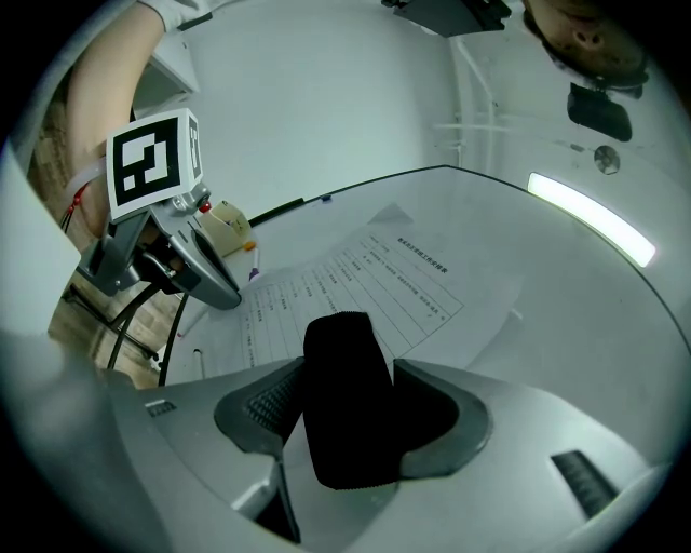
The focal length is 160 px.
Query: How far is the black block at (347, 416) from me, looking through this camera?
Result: It's roughly 8.8 cm from the lens.
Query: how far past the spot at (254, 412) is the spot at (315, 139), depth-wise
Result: Something like 115.8 cm.
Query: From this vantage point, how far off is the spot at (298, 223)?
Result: Roughly 34.8 cm.
